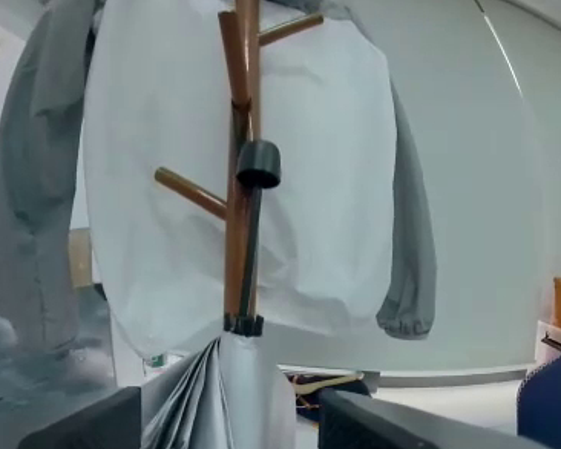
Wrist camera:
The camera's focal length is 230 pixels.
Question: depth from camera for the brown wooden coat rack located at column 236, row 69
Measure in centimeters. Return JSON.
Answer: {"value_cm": 19.3}

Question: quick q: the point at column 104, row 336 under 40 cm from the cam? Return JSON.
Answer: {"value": false}

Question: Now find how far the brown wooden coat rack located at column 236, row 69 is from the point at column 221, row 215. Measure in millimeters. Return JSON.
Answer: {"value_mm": 133}

